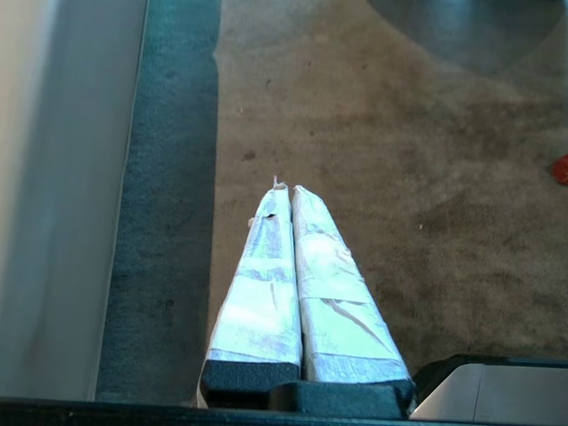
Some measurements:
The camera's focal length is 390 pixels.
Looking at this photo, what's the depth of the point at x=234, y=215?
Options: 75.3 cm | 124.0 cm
75.3 cm

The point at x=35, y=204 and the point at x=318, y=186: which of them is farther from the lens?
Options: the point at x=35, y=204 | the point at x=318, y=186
the point at x=318, y=186

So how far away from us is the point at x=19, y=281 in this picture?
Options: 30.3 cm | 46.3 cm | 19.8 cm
30.3 cm

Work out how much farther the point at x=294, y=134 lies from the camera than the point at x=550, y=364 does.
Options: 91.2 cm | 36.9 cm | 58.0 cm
36.9 cm

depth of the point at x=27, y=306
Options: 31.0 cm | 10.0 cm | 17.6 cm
31.0 cm

